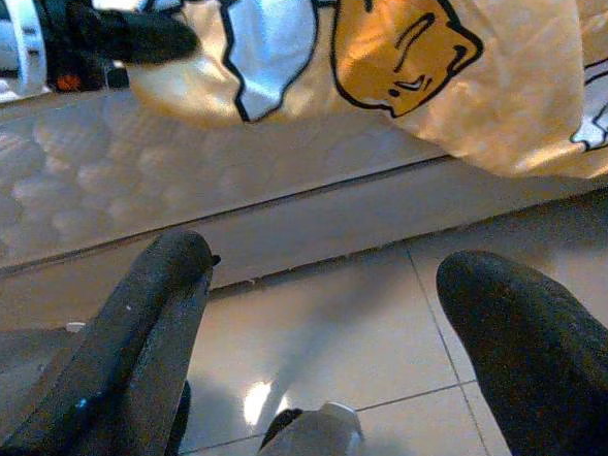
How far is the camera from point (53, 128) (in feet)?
1.215

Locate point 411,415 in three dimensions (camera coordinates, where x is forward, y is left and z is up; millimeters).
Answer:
(672, -171, -299)

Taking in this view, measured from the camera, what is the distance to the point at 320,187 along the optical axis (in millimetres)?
544

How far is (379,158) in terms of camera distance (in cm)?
51.5

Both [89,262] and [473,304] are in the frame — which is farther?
[89,262]

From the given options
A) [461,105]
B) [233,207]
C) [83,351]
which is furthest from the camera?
[233,207]

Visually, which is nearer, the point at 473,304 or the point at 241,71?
the point at 473,304

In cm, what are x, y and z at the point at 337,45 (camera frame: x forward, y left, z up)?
(34.4, -2.7, 14.9)

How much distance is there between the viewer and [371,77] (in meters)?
0.362

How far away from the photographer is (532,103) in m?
0.391

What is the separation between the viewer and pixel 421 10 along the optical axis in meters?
0.322

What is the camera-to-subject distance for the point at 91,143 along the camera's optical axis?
0.393 metres

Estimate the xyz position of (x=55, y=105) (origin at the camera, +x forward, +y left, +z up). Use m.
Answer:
(0.349, 0.210, 0.103)

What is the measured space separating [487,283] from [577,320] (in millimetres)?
18

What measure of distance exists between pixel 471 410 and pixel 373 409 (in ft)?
0.499

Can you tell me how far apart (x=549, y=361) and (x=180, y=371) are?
0.221 feet

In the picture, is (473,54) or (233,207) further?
(233,207)

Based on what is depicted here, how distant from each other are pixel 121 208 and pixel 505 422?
0.481 meters

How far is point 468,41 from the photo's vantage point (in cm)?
34.3

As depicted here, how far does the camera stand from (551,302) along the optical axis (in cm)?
7.2

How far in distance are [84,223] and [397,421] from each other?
21.53 inches

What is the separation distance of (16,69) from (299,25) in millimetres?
199

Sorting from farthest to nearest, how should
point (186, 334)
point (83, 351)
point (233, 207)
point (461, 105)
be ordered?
point (233, 207), point (461, 105), point (186, 334), point (83, 351)
